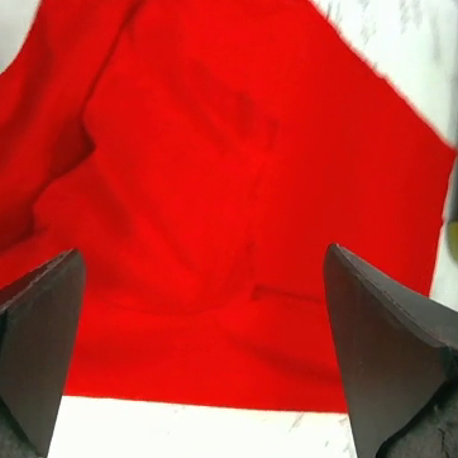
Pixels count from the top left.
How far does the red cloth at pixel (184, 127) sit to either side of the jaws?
Left 0.014 metres.
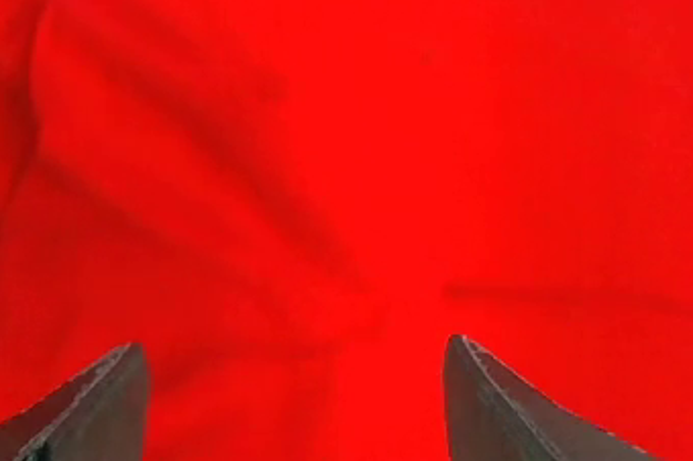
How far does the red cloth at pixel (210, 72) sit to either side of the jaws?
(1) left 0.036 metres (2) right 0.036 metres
1
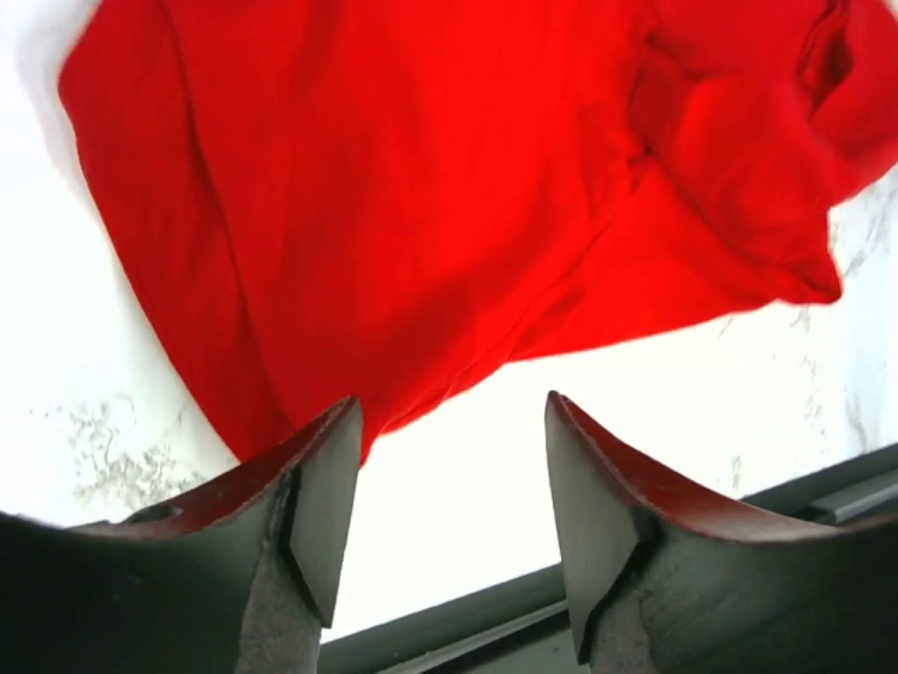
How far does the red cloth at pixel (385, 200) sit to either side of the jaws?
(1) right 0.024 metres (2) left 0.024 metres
2
